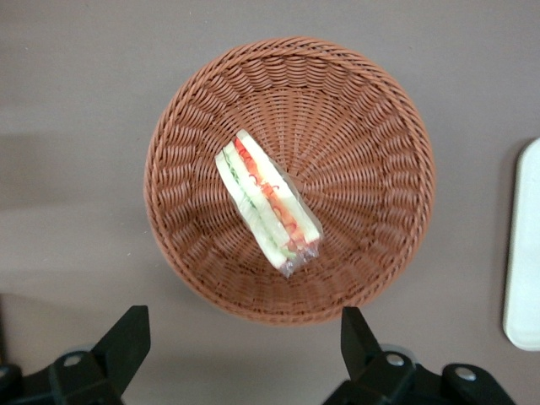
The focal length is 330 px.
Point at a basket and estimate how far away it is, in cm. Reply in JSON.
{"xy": [371, 127], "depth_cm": 35.3}
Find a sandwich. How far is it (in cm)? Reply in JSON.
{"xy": [269, 201], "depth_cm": 28.4}
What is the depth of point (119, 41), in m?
0.35
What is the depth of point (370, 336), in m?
0.12
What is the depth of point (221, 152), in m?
0.34
